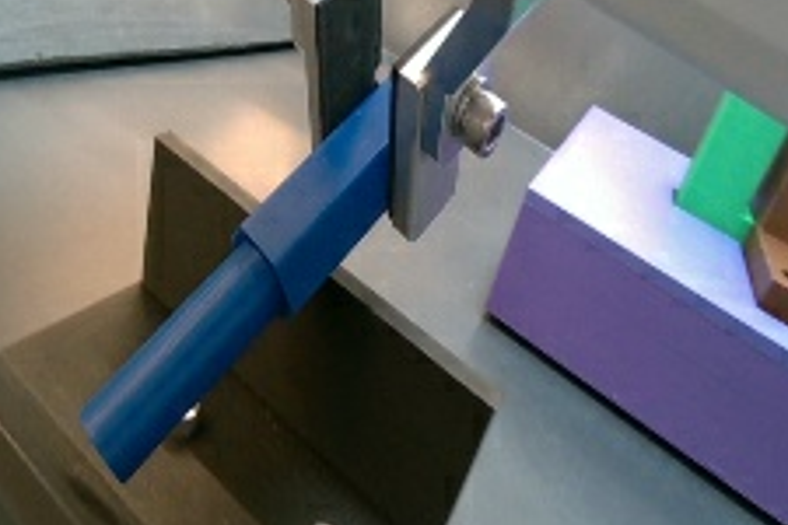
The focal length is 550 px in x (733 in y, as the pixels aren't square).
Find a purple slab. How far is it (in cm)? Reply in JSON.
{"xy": [600, 271], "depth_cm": 23.1}
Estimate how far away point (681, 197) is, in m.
0.297
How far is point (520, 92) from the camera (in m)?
0.517
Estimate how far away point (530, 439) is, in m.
0.213
